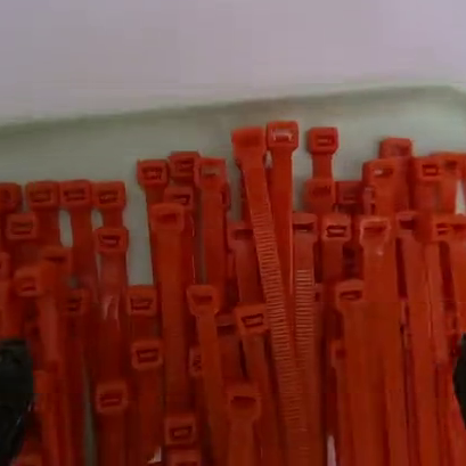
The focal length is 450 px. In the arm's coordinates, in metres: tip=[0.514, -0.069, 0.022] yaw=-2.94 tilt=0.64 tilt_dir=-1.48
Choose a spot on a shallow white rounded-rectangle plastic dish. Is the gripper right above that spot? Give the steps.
Shallow white rounded-rectangle plastic dish: at (442, 117)
Spot straight below the gripper: (236, 340)
Offset right in the picture ≈ 0.068 m
Offset up in the picture ≈ 0.069 m
Picture right, in the arm's axes = (cos(yaw), sin(yaw)) = (cos(-2.94), sin(-2.94)) = (-0.980, -0.200)
Picture up, in the arm's axes = (-sin(yaw), cos(yaw)) = (0.200, -0.980)
Move = offset right × picture right + offset up × picture up = 0.068 × (-0.980, -0.200) + 0.069 × (0.200, -0.980) = (-0.053, -0.081) m
Goal = tip + move = (0.514, -0.069) + (-0.053, -0.081) = (0.461, -0.150) m
Distance to move = √((-0.053)² + (-0.081)²) = 0.097 m
Lined up (within 0.02 m)? 0.097 ≥ 0.02, so no
